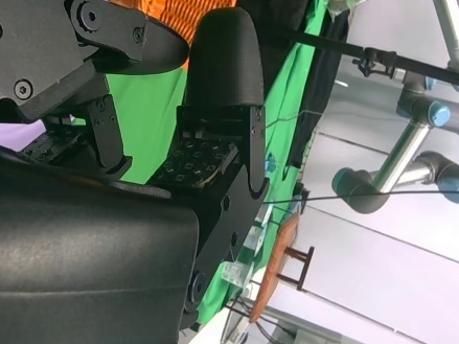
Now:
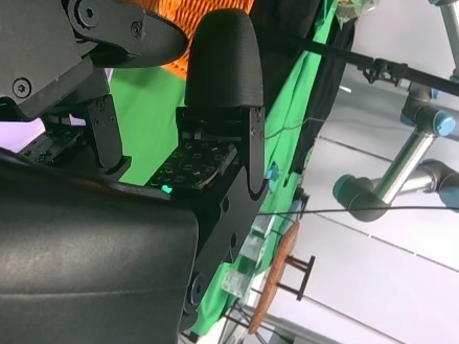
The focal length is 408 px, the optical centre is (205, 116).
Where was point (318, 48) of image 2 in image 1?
[310, 40]
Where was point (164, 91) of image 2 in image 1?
[158, 79]
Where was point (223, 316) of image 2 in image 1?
[225, 306]
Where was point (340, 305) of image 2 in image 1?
[343, 299]
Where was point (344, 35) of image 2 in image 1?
[337, 28]
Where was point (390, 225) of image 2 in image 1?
[389, 217]
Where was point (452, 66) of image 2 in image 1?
[446, 58]
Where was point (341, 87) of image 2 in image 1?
[337, 81]
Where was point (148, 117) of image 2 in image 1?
[142, 104]
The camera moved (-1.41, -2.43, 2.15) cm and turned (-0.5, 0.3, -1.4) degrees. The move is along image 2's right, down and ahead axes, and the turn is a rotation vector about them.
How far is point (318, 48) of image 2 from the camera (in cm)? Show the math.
In image 1: (310, 40)
Lens distortion: small
Without the rotation = (310, 40) rotated by (0.5, -0.3, 1.4) degrees = (310, 39)
Disparity in y = 39 - 48 = -9 px, too small to triangulate
Estimated depth ≈ 89.0 cm
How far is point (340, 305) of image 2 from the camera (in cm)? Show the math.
In image 1: (343, 299)
Lens distortion: small
Without the rotation = (343, 299) rotated by (0.5, -0.3, 1.4) degrees = (336, 298)
Disparity in y = 298 - 305 = -7 px, too small to triangulate
Estimated depth ≈ 188.5 cm
